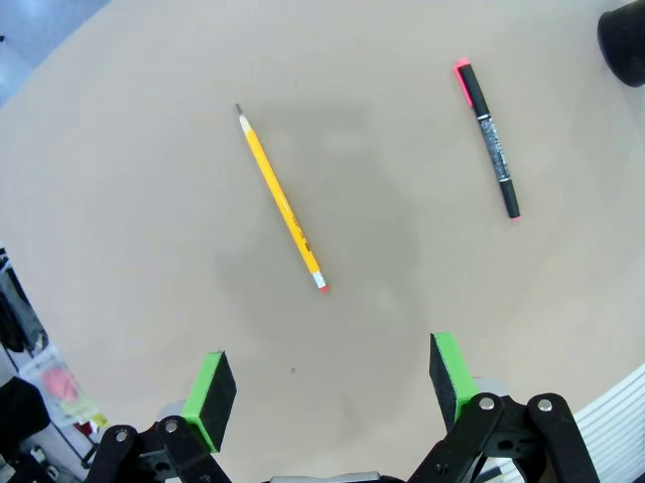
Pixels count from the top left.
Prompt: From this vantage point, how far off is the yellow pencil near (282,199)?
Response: Roughly 27.2 cm.

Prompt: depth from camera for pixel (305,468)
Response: Roughly 33.9 cm.

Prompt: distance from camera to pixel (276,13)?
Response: Roughly 24.6 cm.

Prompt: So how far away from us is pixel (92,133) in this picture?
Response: Roughly 26.9 cm.

